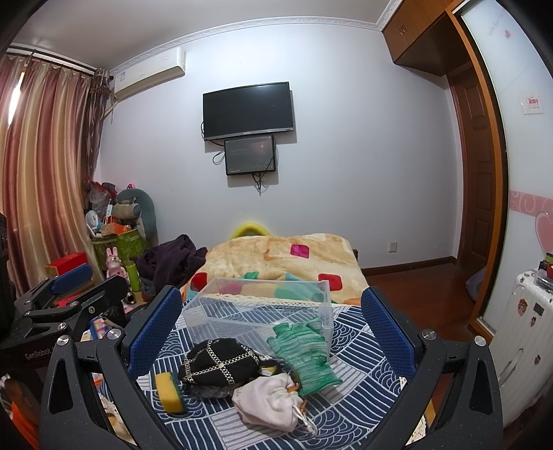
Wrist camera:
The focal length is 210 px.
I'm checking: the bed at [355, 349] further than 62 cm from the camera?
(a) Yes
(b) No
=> b
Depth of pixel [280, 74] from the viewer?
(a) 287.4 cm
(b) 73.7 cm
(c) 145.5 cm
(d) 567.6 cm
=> c
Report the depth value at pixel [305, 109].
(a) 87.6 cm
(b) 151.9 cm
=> b
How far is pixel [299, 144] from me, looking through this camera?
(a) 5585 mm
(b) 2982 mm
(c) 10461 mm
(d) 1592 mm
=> d
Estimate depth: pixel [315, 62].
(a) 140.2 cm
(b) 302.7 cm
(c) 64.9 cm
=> a
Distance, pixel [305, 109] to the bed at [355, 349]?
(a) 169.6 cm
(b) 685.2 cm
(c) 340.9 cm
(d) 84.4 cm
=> a
